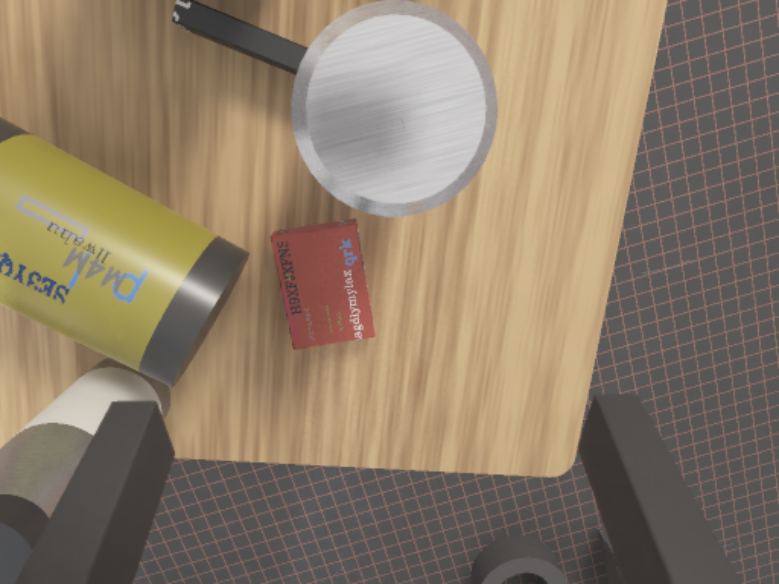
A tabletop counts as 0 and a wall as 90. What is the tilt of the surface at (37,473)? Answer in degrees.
68
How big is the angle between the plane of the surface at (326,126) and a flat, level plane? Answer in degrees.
0
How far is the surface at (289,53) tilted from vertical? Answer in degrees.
90
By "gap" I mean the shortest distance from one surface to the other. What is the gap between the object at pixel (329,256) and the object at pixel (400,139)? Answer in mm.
19
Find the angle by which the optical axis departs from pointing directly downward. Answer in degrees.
16
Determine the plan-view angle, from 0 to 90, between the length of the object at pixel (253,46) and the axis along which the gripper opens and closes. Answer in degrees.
21
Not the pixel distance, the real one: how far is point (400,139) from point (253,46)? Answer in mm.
127
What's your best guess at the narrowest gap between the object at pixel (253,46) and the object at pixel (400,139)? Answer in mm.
7
